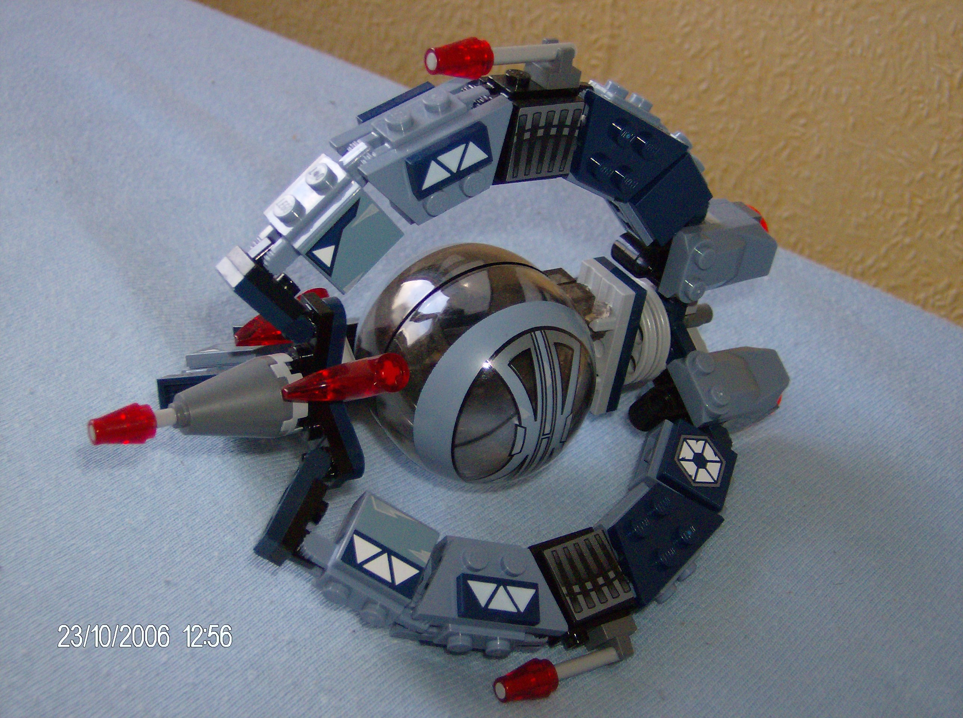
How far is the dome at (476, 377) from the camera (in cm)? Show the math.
Edges: (355, 350), (595, 352)
Real size ≈ 5.0 cm
Size in the image = √((595 - 355)² + (352 - 350)²) = 240 px
Focal length ≈ 1270 px
Distance from the camera = focal length × real size / size in the image = 1270 × 5.0 / 240 = 26.5 cm
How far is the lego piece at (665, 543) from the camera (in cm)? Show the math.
Edges: (719, 515), (638, 604)
Real size ≈ 2.5 cm
Size in the image = √((719 - 638)² + (604 - 515)²) = 120 px
Distance from the camera = focal length × real size / size in the image = 1270 × 2.5 / 120 = 26.5 cm
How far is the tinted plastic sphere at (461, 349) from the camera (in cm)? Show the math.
Edges: (355, 350), (594, 350)
Real size ≈ 5.0 cm
Size in the image = 594 - 355 = 239 px
Distance from the camera = focal length × real size / size in the image = 1270 × 5.0 / 239 = 26.6 cm
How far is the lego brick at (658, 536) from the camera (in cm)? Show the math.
Edges: (720, 516), (639, 605)
Real size ≈ 2.5 cm
Size in the image = √((720 - 639)² + (605 - 516)²) = 120 px
Distance from the camera = focal length × real size / size in the image = 1270 × 2.5 / 120 = 26.5 cm
